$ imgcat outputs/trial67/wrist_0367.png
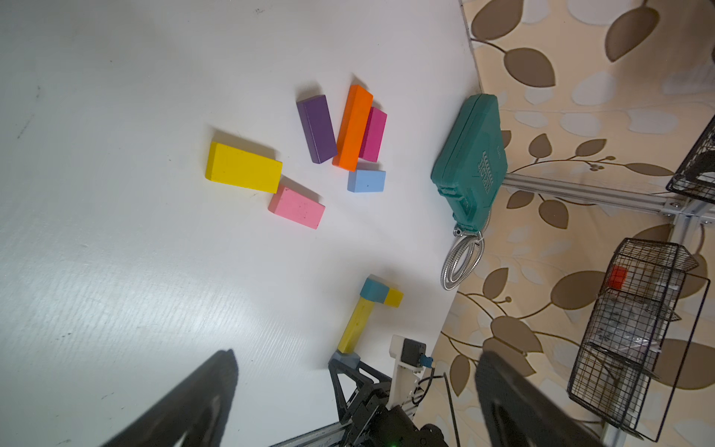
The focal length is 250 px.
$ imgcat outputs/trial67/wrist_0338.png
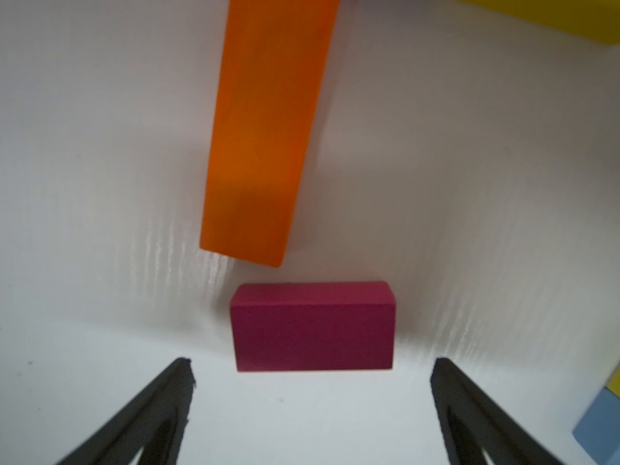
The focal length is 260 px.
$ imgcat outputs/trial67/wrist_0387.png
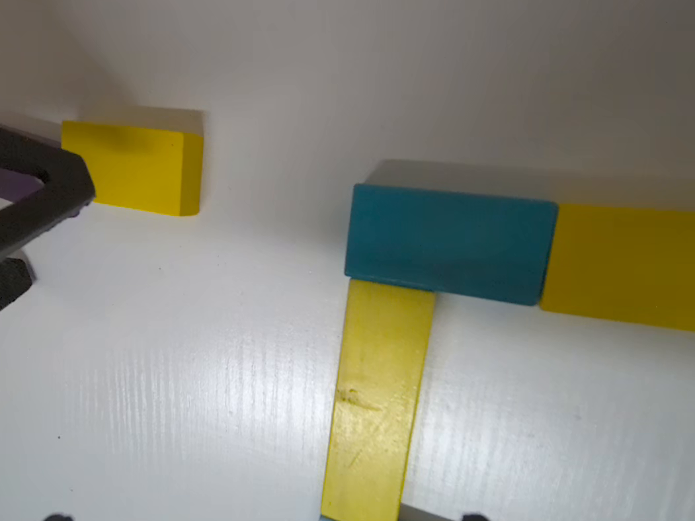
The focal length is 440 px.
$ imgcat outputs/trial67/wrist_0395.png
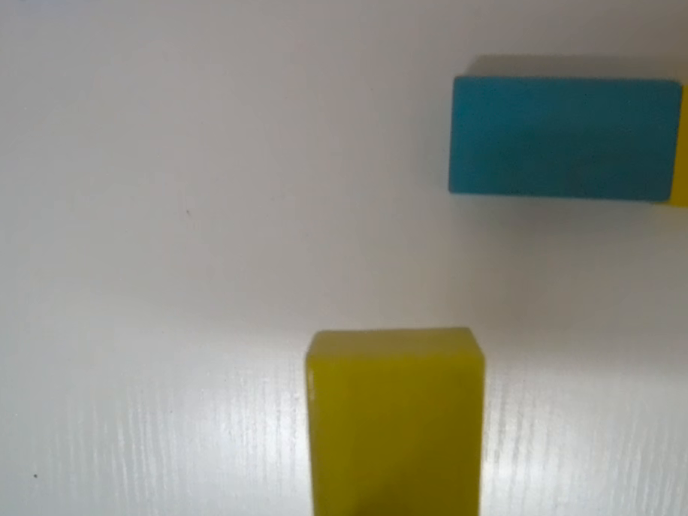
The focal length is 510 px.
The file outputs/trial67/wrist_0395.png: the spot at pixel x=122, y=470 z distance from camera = 185mm
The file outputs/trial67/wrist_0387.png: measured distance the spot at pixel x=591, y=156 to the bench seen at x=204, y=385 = 159mm
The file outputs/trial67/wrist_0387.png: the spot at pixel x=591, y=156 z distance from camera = 156mm
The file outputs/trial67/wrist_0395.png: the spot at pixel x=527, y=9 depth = 150mm
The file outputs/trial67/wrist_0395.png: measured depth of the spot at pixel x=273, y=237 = 168mm
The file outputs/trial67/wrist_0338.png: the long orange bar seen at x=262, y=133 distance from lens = 81mm
